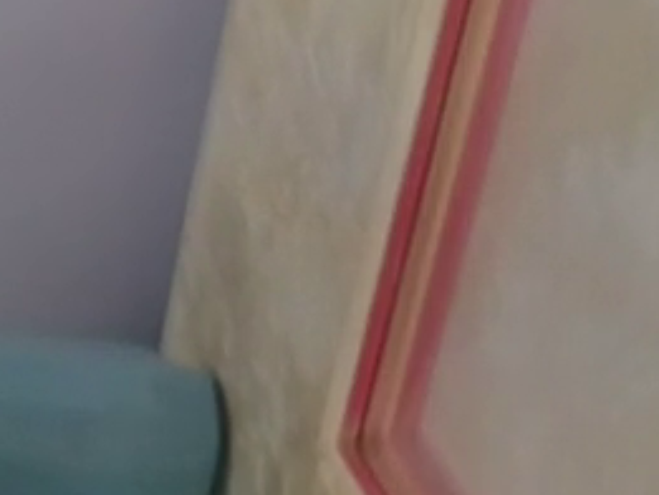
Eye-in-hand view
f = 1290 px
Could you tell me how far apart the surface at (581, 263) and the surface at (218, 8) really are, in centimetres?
Approximately 37.7 centimetres.
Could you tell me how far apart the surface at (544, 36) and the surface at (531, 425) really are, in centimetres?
Approximately 9.4 centimetres.
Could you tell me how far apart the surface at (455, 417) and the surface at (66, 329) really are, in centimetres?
Approximately 37.3 centimetres.
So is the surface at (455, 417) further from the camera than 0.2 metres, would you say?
yes
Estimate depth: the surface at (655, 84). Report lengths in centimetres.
I'd say 26.2 centimetres.
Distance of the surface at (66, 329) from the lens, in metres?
I'd estimate 0.664 metres.
